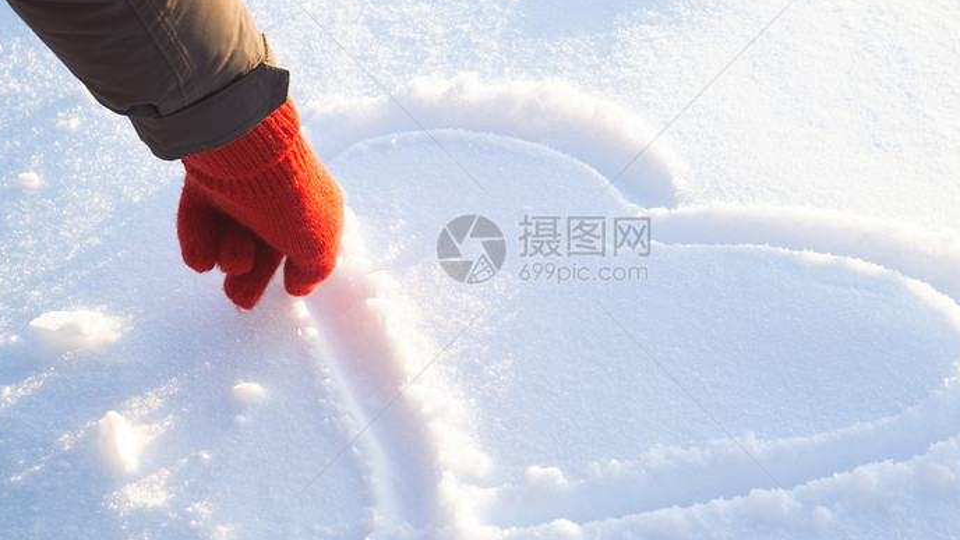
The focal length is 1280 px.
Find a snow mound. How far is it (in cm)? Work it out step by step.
Location: (74, 331)
Edge pixels: (28, 327), (122, 330)
Apparent size = sqrt((122 - 28)**2 + (330 - 327)**2) = 94 px
Physical size ~ 7.5 cm
Distance from the camera = focal length * physical size / apparent size = 1280 * 7.5 / 94 = 102.1 cm
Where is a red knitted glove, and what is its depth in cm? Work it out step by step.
Location: (261, 211)
Edge pixels: (251, 307), (279, 106)
Apparent size = sqrt((279 - 251)**2 + (307 - 106)**2) = 203 px
Physical size ~ 16.3 cm
Distance from the camera = focal length * physical size / apparent size = 1280 * 16.3 / 203 = 102.8 cm
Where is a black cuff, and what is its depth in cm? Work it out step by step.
Location: (216, 115)
Edge pixels: (148, 147), (289, 81)
Apparent size = sqrt((289 - 148)**2 + (147 - 81)**2) = 156 px
Physical size ~ 11.2 cm
Distance from the camera = focal length * physical size / apparent size = 1280 * 11.2 / 156 = 91.9 cm
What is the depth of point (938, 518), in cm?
93.4
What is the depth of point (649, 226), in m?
1.105
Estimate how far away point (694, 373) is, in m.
1.009
